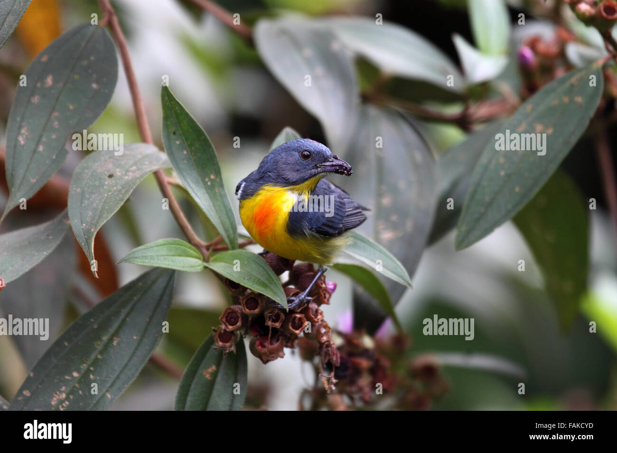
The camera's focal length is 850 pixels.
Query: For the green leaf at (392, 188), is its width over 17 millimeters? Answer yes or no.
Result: Yes
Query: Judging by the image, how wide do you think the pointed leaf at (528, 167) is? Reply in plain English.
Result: The true width of the pointed leaf at (528, 167) is 28 millimeters.
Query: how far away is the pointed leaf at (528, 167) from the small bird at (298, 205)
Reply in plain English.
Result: The estimated distance from the pointed leaf at (528, 167) to the small bird at (298, 205) is 108 millimeters.
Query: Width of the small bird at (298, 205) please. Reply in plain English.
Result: The real width of the small bird at (298, 205) is roughly 41 millimeters.
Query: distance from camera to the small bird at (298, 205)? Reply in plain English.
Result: The z-distance from the camera to the small bird at (298, 205) is 322 millimeters.
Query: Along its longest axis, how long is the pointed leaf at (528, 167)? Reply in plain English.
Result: Measured end to end, the pointed leaf at (528, 167) is approximately 99 millimeters.
